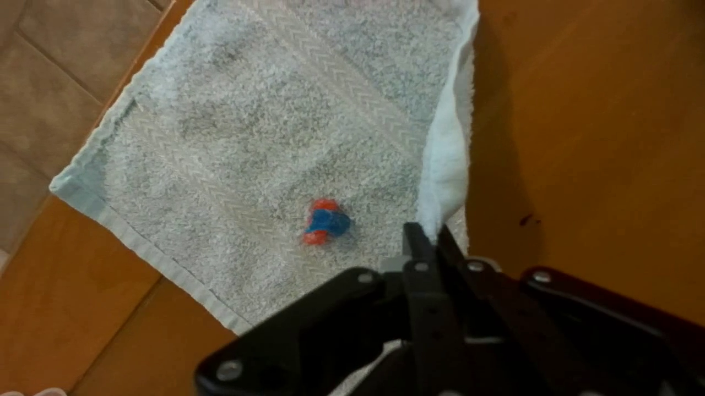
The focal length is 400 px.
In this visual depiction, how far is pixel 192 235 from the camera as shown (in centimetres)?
24.1

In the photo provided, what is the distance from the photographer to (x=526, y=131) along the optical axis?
0.683ft

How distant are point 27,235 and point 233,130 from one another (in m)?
0.159

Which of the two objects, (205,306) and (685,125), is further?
(205,306)

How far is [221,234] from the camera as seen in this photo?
239mm

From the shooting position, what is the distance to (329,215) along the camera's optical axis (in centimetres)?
21.6

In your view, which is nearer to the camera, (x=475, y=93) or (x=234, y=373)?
(x=234, y=373)

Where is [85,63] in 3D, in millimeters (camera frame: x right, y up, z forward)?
(-816, 417, 1221)

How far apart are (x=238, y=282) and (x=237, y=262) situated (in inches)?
0.50

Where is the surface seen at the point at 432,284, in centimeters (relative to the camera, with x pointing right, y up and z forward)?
(2.2, -2.4, 11.6)

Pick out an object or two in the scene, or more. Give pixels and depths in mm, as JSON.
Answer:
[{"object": "napkin", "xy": [242, 121], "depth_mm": 221}]

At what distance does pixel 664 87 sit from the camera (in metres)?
0.197

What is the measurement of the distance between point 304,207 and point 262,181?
2.8 cm

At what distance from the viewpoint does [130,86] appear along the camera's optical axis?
0.728 feet

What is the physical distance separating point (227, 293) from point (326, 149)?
109 millimetres

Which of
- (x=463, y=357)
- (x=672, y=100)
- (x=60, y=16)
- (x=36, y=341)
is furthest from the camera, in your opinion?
(x=60, y=16)

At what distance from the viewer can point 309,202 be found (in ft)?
0.745

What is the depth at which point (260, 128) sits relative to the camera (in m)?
0.221
